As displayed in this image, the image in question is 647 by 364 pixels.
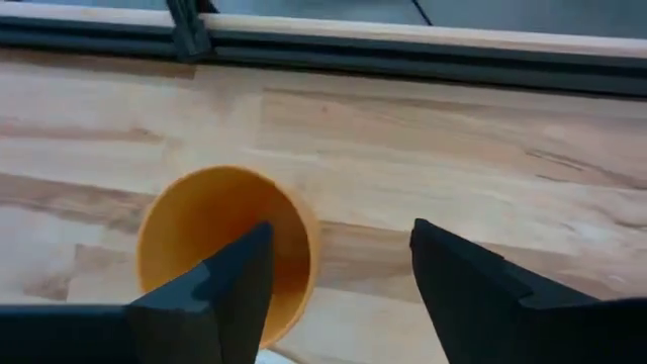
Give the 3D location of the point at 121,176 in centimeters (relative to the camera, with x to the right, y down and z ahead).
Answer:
(-15.7, -0.3, 25.6)

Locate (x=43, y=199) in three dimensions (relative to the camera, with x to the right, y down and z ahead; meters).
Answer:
(-0.226, 0.016, 0.264)

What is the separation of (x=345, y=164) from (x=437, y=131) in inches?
2.63

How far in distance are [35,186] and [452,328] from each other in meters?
0.326

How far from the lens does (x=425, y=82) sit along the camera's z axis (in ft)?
0.752

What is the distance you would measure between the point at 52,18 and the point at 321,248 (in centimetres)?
27.9

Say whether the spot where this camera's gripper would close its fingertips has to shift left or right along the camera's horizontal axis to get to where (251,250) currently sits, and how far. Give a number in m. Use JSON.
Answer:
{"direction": "left", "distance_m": 0.028}

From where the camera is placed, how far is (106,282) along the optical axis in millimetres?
251

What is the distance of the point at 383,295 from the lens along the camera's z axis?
223 millimetres

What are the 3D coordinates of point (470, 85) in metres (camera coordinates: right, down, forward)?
(0.101, -0.065, 0.225)

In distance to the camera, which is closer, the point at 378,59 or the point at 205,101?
the point at 378,59

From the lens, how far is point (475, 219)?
219 millimetres

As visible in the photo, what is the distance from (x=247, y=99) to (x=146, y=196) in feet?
0.354

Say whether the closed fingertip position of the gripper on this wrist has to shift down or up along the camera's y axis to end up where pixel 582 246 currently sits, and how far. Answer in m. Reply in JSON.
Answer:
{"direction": "down", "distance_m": 0.024}

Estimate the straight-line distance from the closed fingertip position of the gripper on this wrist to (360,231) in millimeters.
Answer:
122

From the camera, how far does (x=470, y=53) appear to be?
0.216 metres

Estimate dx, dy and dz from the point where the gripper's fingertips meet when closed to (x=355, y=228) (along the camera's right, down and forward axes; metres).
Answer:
(0.012, 0.015, 0.120)

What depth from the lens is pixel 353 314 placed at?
0.225 m

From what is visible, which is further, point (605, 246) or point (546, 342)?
point (605, 246)

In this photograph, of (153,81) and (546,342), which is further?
(153,81)

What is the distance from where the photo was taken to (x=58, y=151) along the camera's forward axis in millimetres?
265

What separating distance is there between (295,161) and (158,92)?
0.406 ft

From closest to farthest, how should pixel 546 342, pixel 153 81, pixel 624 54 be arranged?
pixel 546 342
pixel 624 54
pixel 153 81

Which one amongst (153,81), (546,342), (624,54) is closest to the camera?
(546,342)

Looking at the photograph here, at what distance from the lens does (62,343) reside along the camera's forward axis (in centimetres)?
3.4

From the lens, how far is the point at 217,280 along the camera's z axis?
0.066m

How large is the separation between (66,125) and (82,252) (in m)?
0.103
